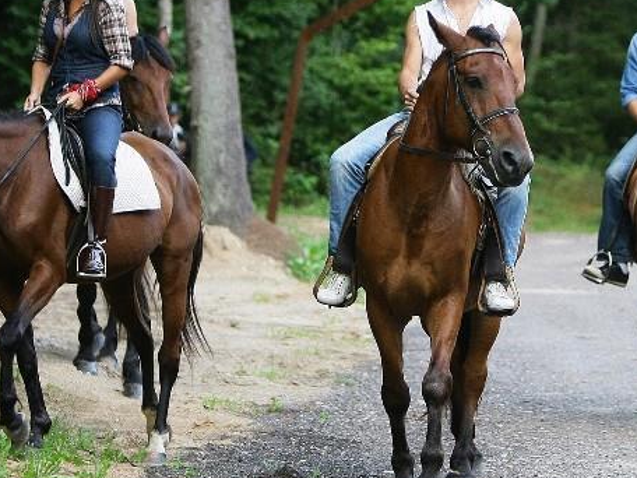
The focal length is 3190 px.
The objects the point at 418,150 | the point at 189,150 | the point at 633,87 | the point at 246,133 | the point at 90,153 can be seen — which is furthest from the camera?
the point at 246,133

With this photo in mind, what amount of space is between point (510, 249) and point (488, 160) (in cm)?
203

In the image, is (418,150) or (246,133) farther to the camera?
(246,133)

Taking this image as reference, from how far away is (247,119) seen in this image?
198ft

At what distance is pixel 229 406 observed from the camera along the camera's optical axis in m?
21.4

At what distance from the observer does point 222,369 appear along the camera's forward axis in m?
24.6

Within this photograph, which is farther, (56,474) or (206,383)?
(206,383)

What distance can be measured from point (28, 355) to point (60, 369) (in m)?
5.59

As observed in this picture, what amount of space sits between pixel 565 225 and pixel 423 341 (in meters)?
48.8

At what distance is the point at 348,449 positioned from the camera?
18571mm

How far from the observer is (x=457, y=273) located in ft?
51.2

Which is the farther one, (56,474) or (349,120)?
(349,120)

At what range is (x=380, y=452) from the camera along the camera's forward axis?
1852 cm

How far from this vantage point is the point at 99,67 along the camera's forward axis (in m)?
19.3

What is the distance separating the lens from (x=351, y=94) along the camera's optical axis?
211 ft

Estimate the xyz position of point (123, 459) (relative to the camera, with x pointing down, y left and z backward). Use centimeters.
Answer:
(120, 106, -1745)

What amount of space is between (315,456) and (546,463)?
1329mm

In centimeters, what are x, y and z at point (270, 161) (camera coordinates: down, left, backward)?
(-148, 92, -6094)

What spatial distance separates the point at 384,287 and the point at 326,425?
4.55 m

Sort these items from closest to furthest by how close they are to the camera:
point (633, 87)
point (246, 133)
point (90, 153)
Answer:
point (90, 153) → point (633, 87) → point (246, 133)

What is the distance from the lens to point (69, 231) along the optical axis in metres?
18.0

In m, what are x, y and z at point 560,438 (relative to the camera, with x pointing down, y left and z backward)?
(1.21, -1.47, -19.31)

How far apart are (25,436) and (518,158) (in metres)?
3.87
